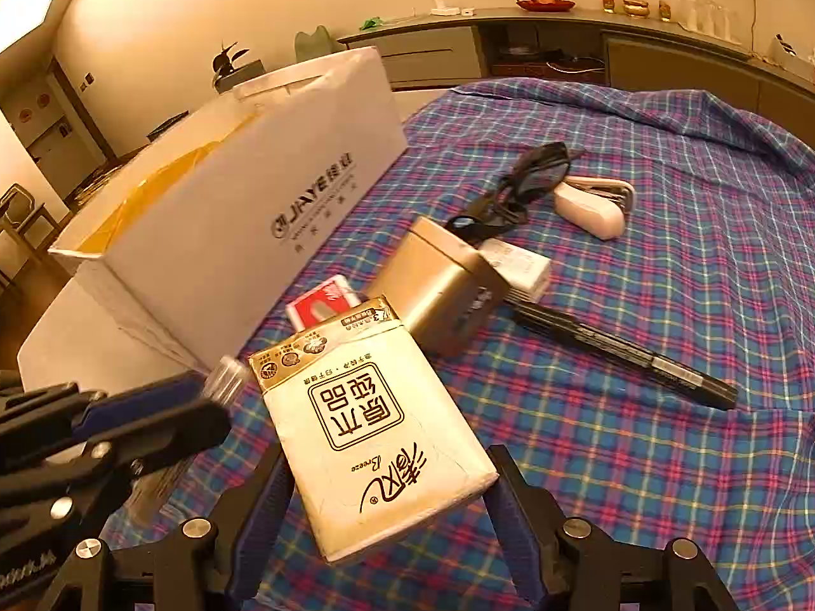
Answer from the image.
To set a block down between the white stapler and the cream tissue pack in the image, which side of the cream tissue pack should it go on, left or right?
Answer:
right
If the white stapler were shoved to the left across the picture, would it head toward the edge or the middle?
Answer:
the middle
